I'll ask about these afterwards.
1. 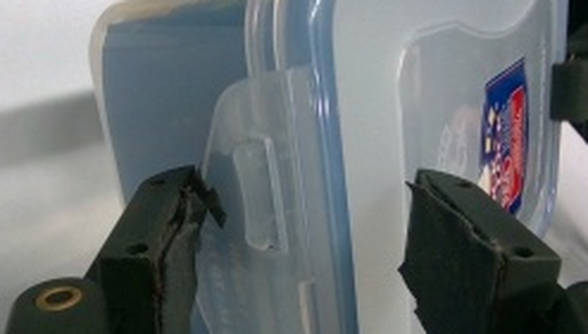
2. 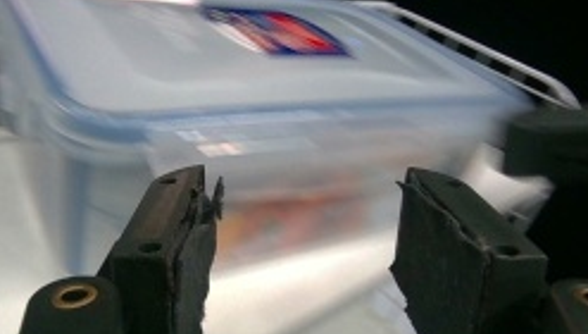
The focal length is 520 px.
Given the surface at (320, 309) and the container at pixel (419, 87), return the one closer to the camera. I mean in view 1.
surface at (320, 309)
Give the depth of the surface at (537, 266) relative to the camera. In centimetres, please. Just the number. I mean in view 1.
7.4
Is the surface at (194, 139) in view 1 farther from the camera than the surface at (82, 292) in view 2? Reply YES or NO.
YES
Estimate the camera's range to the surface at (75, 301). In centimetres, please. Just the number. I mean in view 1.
6.7
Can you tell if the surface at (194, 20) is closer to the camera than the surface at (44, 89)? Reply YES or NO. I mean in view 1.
YES
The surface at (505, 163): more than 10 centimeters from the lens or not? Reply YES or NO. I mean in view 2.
YES
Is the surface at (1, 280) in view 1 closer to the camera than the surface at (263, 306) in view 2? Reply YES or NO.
YES
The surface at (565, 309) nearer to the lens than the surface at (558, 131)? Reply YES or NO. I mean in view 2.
YES
